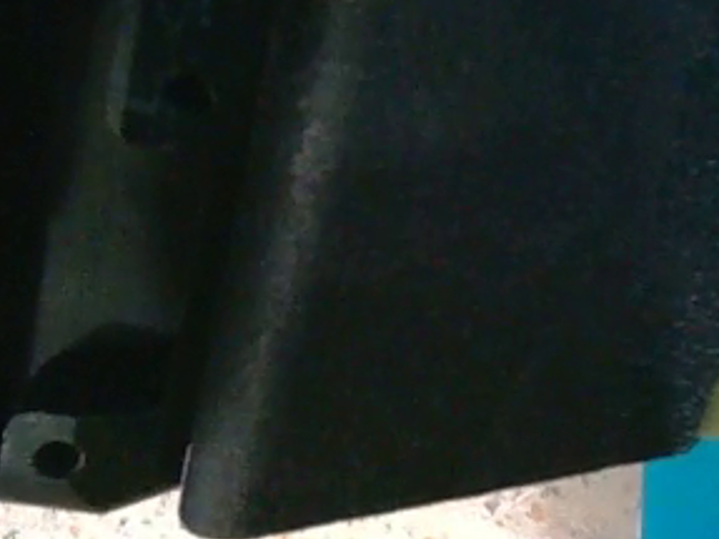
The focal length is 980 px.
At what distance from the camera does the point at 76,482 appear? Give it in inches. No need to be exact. 3 in.
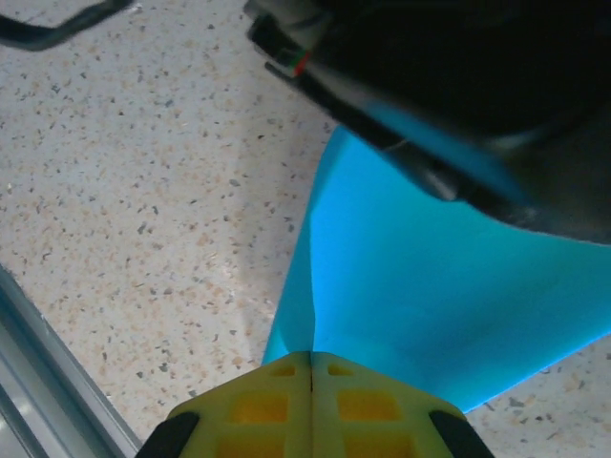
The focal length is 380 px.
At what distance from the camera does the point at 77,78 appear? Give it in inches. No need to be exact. 7 in.
